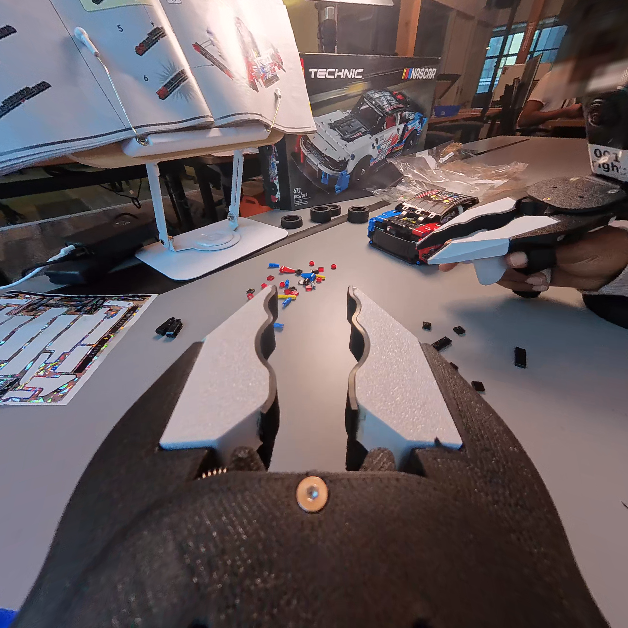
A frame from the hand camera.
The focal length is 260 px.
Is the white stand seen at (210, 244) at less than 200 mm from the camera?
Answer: Nope
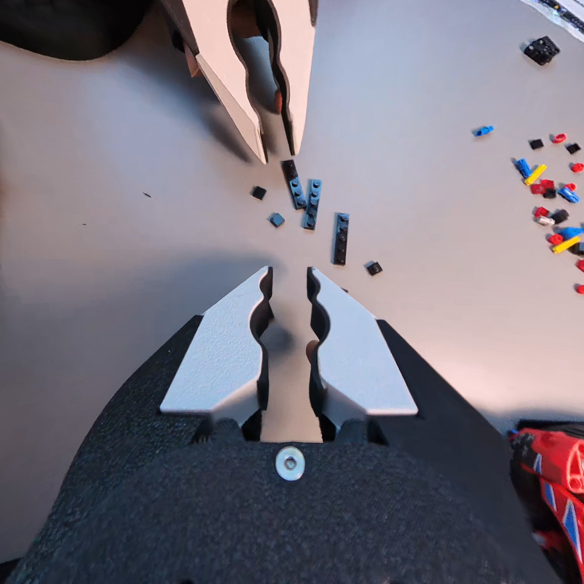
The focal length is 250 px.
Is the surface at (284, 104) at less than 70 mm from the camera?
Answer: Nope
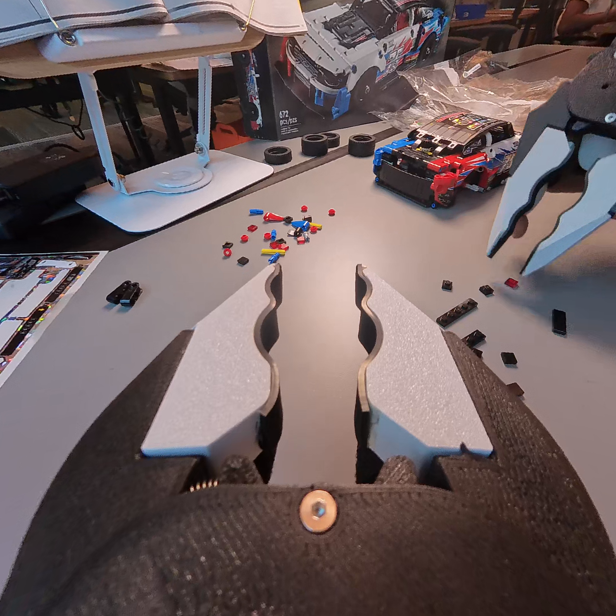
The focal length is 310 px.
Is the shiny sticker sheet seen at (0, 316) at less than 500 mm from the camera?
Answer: Yep
